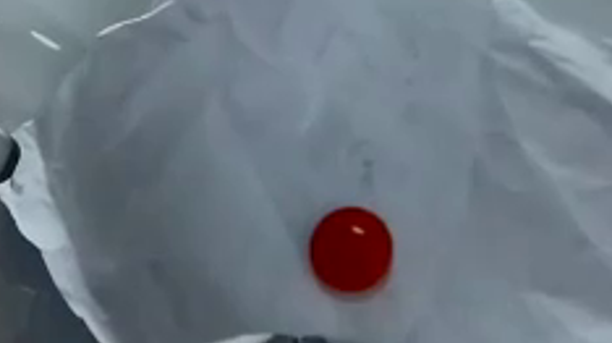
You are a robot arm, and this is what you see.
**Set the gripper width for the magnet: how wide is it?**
about 0.029 m

